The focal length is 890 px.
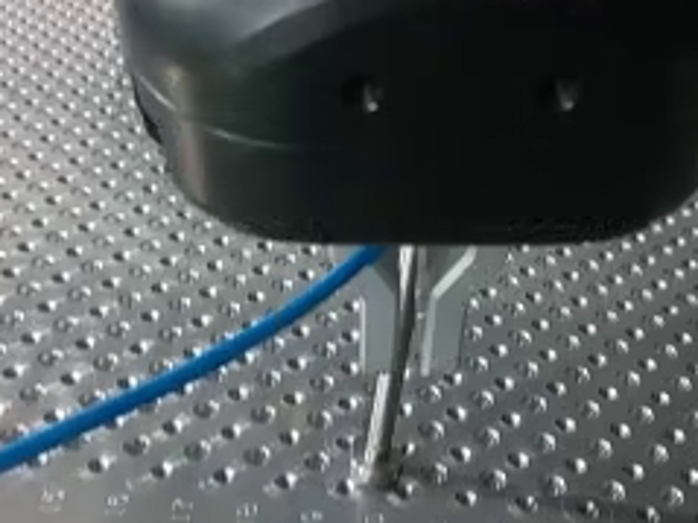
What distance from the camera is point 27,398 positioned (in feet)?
1.013

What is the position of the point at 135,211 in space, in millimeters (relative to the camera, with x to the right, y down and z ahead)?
(-100, -23, 416)

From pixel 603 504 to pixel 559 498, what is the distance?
0.048 ft

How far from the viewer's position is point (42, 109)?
491 mm

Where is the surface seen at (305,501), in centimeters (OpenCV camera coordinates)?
(-1.4, 7.6, 27.9)

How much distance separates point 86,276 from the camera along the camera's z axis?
1.202 feet

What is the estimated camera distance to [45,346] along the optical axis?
32.8cm

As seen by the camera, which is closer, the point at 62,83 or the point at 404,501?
the point at 404,501

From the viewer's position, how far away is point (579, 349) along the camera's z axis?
1.183ft

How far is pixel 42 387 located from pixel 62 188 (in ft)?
0.458

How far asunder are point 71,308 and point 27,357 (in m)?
0.032

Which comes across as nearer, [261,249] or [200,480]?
[200,480]

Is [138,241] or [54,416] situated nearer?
[54,416]

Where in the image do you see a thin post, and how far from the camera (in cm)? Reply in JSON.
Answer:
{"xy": [384, 425], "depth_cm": 27.8}

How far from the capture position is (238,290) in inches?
14.55

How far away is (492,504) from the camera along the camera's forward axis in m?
0.286

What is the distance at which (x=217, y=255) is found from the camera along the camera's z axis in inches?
15.35

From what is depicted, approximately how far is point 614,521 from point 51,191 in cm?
28.8
